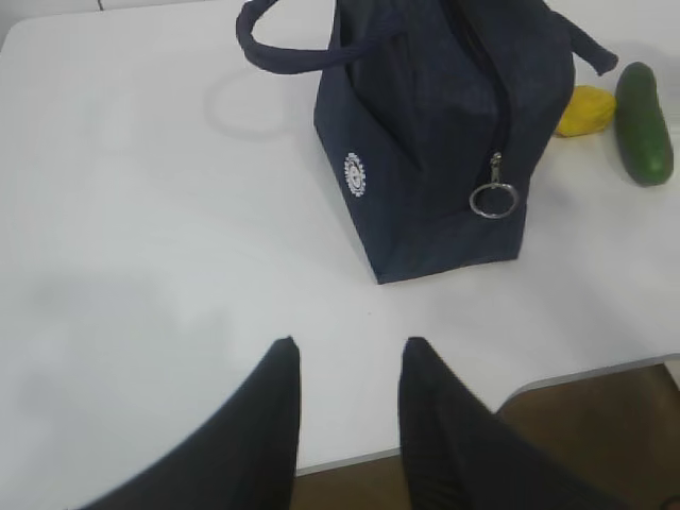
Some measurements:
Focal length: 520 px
Question: How far do I need to slide sideways to line up with the bag @ (437, 160)? A rough figure will do.
Answer: 54 mm right.

Question: Given the gripper's current pointing direction, how far ahead of the fingertips is the bag @ (437, 160)? A rough figure will do.
Answer: 204 mm.

